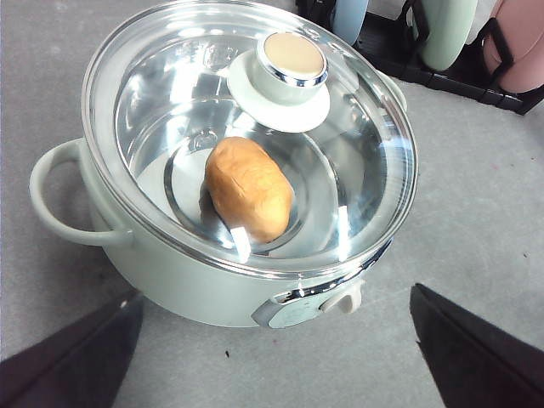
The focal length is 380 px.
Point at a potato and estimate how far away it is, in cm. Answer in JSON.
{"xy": [250, 190], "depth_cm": 29.2}
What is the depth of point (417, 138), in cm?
54.4
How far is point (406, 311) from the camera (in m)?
0.402
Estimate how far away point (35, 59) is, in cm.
41.4
